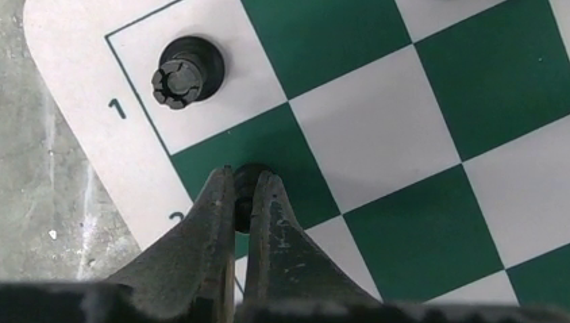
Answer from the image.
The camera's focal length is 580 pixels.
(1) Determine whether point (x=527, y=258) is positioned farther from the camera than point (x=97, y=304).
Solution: Yes.
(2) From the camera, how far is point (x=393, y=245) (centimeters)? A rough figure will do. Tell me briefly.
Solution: Point (x=393, y=245) lies at roughly 17 centimeters from the camera.
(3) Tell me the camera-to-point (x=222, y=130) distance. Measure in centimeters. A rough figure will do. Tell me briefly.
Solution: Point (x=222, y=130) is at a depth of 16 centimeters.
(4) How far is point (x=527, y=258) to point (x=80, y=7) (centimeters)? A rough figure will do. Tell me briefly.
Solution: As the crow flies, point (x=527, y=258) to point (x=80, y=7) is 15 centimeters.
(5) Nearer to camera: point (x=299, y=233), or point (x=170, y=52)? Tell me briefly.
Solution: For point (x=299, y=233) versus point (x=170, y=52), closer to the camera is point (x=299, y=233).
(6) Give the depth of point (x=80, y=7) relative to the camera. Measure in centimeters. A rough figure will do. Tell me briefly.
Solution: The distance from the camera to point (x=80, y=7) is 15 centimeters.
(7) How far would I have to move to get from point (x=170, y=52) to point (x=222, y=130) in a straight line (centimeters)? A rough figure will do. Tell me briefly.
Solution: Straight-line distance, point (x=170, y=52) to point (x=222, y=130): 3 centimeters.
